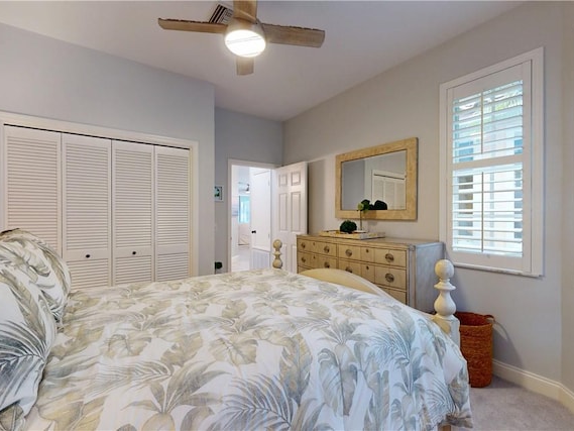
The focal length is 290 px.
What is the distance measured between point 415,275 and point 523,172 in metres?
1.09

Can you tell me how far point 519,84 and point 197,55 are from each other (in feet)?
9.15

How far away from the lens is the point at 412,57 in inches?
113

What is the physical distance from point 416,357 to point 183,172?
3.04 metres

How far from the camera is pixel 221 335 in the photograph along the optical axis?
1078 mm

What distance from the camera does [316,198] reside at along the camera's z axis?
4261 mm

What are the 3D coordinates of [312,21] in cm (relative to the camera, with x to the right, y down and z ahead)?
(21, -156, 235)

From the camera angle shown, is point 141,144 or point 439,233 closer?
point 439,233

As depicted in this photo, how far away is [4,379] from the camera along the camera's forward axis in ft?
2.30

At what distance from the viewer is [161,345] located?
3.29 feet

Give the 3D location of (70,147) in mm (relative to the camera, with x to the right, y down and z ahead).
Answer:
(-2014, -630, 2796)

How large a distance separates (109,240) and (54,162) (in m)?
0.85

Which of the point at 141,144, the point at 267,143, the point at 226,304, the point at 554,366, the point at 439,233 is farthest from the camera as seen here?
the point at 267,143

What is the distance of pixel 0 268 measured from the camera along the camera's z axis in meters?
0.92

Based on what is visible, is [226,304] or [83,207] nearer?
[226,304]

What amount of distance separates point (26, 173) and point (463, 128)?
378cm

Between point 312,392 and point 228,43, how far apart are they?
1903 millimetres

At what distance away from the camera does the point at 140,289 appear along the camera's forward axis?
5.80 ft

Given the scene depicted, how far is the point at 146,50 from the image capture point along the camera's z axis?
2.87 meters

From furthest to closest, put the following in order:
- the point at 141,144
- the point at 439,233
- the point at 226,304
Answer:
the point at 141,144, the point at 439,233, the point at 226,304

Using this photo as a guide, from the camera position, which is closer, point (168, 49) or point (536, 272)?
point (536, 272)

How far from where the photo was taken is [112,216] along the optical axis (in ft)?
9.88

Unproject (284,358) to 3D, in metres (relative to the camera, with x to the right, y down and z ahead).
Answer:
(0.00, 0.47, 0.96)
